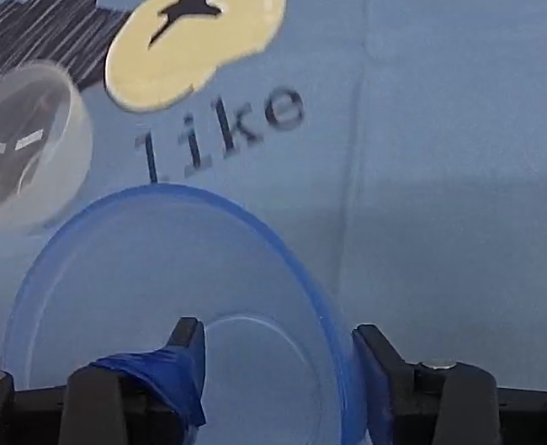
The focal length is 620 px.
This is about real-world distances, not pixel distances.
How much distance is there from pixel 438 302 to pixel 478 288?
0.049ft

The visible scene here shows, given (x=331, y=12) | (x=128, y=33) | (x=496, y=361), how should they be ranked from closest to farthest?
(x=496, y=361) < (x=331, y=12) < (x=128, y=33)

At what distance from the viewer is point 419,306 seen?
0.213 m

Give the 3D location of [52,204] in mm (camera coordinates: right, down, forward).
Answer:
(-105, -8, 287)

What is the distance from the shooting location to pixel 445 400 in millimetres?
87

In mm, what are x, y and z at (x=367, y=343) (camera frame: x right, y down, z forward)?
(19, 25, 128)

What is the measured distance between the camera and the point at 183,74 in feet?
1.011

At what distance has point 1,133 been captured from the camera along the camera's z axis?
30.7 cm

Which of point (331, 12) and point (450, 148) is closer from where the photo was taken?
point (450, 148)

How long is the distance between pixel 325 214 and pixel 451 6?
11.5cm

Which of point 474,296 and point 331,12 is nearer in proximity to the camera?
point 474,296

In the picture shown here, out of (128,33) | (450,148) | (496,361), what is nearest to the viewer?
(496,361)

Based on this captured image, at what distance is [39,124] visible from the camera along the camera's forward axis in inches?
12.39

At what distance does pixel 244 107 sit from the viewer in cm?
28.4

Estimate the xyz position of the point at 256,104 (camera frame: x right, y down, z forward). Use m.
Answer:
(-0.008, -0.053, 0.281)

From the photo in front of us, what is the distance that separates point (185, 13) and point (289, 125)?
0.111m

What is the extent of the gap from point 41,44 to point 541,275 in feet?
1.072

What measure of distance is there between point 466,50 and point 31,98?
21.5cm

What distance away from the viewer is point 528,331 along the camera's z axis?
194mm

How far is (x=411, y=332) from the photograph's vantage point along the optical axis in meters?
0.210

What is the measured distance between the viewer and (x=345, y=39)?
0.917 feet

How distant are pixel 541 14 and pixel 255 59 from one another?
0.444 feet

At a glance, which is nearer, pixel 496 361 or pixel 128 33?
pixel 496 361
